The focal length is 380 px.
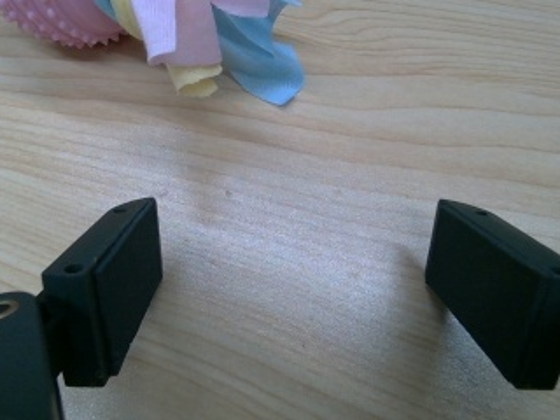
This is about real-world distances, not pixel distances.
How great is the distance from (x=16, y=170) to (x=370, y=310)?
0.113 meters

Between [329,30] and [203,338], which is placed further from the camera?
[329,30]

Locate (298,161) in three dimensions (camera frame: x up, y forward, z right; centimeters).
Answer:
(1.5, 12.0, 0.6)

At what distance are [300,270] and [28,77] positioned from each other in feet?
0.393

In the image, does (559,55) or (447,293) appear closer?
(447,293)

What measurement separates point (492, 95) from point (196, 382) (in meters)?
0.133

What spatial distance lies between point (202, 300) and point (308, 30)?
0.367 feet

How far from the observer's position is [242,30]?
0.116 metres

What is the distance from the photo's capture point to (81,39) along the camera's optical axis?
125 millimetres

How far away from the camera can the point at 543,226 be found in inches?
4.42

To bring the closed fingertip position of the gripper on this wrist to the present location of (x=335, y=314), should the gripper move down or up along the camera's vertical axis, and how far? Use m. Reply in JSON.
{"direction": "down", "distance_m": 0.018}

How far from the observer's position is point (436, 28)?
0.153m

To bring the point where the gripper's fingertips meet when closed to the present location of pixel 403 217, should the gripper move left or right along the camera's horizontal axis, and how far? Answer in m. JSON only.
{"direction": "right", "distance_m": 0.032}

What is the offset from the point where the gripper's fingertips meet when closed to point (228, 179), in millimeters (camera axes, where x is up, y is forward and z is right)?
(18, 3, -20)

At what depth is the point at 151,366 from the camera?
9.0 cm

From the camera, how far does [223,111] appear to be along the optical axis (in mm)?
128

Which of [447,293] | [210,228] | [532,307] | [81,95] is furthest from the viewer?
[81,95]

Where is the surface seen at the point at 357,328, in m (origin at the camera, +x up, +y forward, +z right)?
(-0.030, 0.097, 0.020)

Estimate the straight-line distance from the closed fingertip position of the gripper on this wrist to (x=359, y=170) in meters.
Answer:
0.030

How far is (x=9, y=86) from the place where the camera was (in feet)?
0.430

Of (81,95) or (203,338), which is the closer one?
(203,338)

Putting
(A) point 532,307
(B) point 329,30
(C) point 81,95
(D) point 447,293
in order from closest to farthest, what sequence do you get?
1. (A) point 532,307
2. (D) point 447,293
3. (C) point 81,95
4. (B) point 329,30

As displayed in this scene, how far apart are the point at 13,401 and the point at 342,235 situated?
0.083 metres

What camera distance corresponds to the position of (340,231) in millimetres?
109

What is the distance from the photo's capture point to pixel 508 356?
2.72 inches

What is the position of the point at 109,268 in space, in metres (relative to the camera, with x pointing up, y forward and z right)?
(-0.010, 0.064, -0.029)

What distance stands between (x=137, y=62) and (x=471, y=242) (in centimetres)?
12.6
